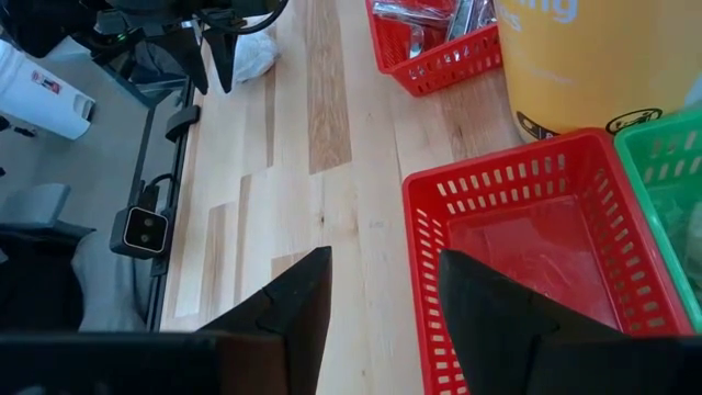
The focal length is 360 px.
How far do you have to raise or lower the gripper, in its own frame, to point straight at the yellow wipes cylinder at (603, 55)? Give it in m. Up: 0.060 meters.
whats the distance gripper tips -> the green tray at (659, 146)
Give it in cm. Approximately 17.5 centimeters.
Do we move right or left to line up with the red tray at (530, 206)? Right.
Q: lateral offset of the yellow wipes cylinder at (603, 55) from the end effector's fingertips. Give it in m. Right: 0.090 meters.
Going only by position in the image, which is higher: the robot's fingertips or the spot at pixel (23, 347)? The robot's fingertips.
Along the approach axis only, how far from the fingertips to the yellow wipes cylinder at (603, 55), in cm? Approximately 5.7 centimeters.
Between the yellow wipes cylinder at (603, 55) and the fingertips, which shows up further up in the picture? The yellow wipes cylinder at (603, 55).
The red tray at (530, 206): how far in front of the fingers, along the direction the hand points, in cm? Approximately 12.7 centimeters.
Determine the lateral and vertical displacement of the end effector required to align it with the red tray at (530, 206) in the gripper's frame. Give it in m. Right: 0.110 meters, then down: 0.034 meters.
